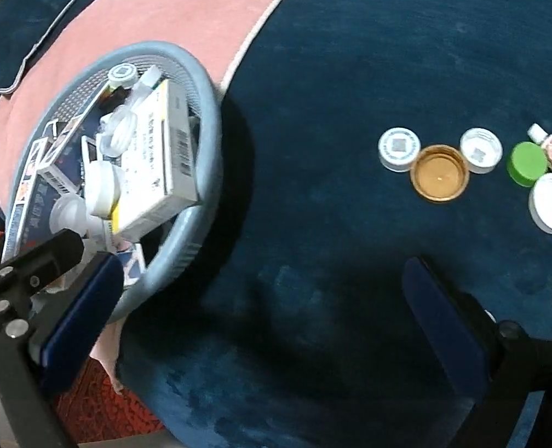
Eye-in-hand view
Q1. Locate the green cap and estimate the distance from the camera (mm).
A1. x=528, y=164, 176 millimetres

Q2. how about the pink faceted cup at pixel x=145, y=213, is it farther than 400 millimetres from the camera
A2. This image doesn't seem to have a pink faceted cup in it.

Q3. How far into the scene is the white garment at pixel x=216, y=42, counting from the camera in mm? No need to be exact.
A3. I can't spot any white garment.

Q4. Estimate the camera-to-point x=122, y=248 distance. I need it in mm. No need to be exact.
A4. 215 millimetres

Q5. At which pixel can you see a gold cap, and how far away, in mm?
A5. x=439, y=172, 208 millimetres

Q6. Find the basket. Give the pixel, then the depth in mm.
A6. x=209, y=124, 204 millimetres

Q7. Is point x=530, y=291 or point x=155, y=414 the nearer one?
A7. point x=530, y=291

